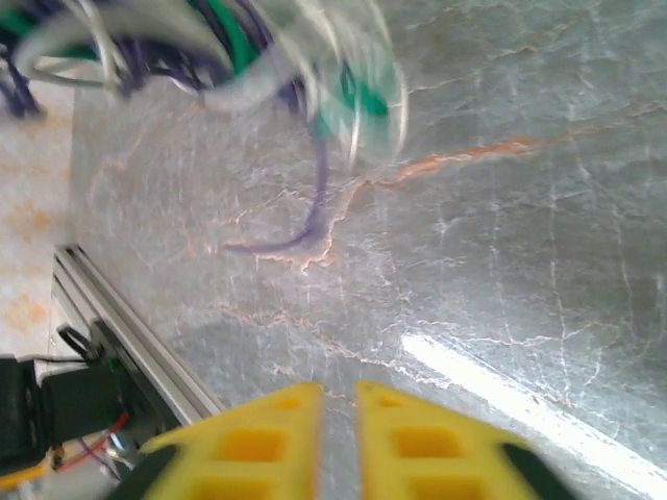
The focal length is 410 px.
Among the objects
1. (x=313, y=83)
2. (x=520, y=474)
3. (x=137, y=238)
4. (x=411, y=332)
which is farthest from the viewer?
(x=137, y=238)

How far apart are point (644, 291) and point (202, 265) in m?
0.25

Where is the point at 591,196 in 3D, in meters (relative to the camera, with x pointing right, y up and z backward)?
(0.075, 0.015, -0.120)

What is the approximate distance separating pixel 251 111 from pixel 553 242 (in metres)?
0.18

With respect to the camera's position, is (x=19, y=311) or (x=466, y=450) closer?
(x=466, y=450)

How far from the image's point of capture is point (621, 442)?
116 mm

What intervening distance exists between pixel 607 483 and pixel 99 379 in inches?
14.99

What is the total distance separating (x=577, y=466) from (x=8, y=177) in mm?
663

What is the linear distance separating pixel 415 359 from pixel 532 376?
0.04 meters

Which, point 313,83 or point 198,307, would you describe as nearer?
point 313,83

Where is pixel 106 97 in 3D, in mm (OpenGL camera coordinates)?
(-241, 156, -422)

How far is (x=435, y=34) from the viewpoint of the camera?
0.15 m

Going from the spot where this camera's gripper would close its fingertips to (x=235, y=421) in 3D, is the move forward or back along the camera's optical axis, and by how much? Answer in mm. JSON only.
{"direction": "back", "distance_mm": 22}

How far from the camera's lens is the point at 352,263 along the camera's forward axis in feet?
0.61

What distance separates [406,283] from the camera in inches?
6.55

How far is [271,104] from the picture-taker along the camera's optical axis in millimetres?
227

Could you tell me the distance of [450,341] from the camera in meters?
0.15

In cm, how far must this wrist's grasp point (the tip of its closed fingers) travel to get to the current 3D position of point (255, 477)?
3.7

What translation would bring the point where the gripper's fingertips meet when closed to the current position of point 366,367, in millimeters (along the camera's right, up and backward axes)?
(12, -19, -89)

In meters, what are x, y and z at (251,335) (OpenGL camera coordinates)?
(-0.052, -0.054, -0.244)

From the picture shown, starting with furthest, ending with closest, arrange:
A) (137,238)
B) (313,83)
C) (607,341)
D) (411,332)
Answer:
(137,238), (313,83), (411,332), (607,341)

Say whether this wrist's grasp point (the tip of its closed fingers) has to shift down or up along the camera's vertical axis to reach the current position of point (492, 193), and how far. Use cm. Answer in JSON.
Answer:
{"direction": "up", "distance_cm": 5.4}

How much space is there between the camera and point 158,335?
33.8 centimetres

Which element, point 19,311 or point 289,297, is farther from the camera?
point 19,311

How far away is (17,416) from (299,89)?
315 mm

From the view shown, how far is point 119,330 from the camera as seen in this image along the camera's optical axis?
0.40 meters

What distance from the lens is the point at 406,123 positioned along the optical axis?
16.5 centimetres
